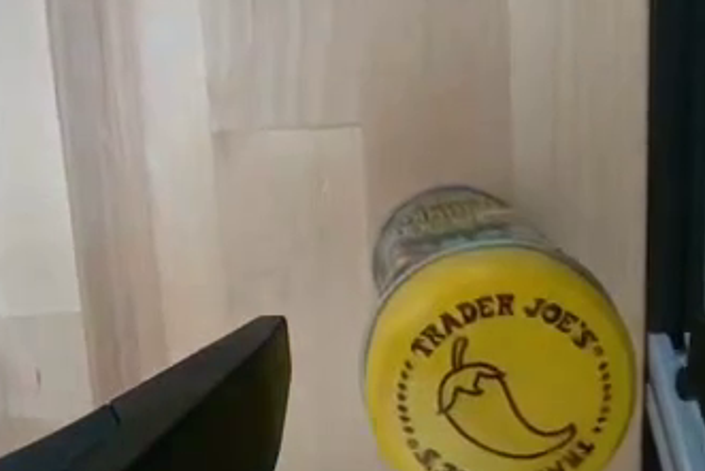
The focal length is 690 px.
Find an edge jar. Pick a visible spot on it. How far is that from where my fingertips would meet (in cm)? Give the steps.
Where the fingertips would meet: pixel (480, 349), depth ≈ 11.0 cm
Edge jar: pixel (497, 401), depth ≈ 11.7 cm
Forward = object depth − fingertip depth = 11.7 − 11.0 = 0.7 cm
Right of the fingertips ≈ 0.4 cm
Down from the fingertips ≈ 1.0 cm
Total distance = √(forward² + right² + down²) = √(0.7² + 0.4² + 1.0²) = 1.3 cm
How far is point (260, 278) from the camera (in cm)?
22.2
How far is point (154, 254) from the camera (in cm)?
21.9
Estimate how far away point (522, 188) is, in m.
0.221
